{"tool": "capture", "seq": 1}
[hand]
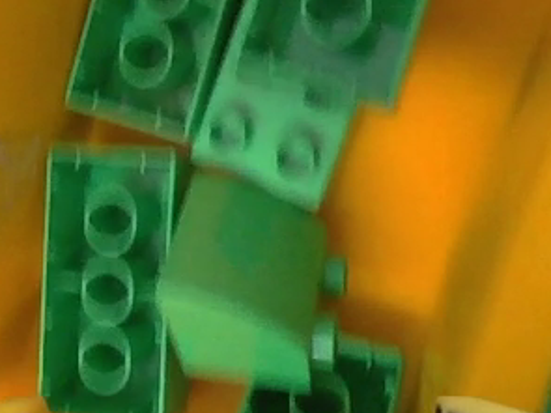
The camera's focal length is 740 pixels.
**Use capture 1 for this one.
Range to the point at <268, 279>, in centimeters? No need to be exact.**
15 cm

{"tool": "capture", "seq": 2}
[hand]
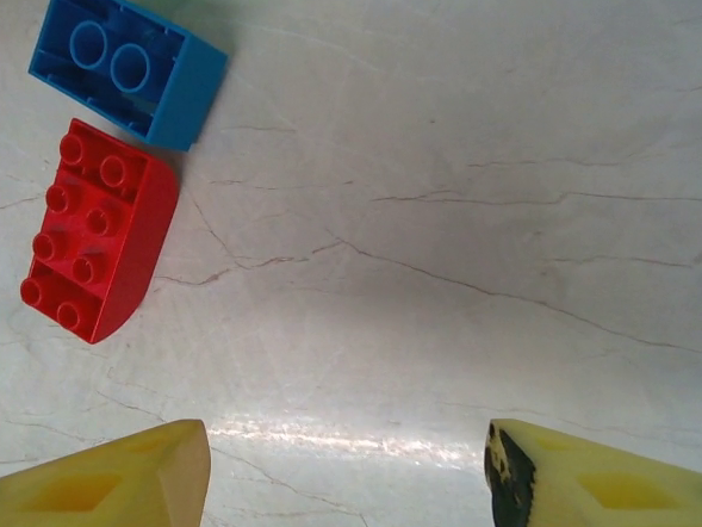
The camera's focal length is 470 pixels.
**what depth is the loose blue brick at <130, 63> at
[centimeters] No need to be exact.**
13 cm

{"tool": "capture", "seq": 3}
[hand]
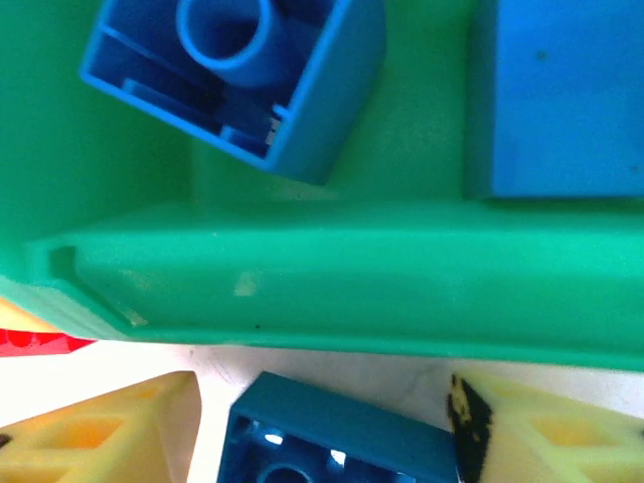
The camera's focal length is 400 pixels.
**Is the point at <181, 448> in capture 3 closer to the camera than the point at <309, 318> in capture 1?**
yep

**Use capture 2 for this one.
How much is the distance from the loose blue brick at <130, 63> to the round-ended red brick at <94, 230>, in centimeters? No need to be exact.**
5 cm

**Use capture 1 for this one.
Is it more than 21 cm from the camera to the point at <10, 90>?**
nope

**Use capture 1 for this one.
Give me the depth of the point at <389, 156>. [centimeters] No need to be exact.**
17 cm

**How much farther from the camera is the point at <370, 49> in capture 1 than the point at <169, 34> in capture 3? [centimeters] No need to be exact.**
8 cm

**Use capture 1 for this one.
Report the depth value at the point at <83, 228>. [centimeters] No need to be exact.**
17 cm

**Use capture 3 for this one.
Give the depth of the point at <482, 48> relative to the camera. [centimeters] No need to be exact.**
7 cm

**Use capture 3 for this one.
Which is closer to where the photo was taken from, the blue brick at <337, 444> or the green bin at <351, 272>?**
the green bin

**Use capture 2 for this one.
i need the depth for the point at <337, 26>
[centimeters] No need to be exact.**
13 cm

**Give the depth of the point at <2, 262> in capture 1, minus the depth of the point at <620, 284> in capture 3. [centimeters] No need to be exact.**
12 cm

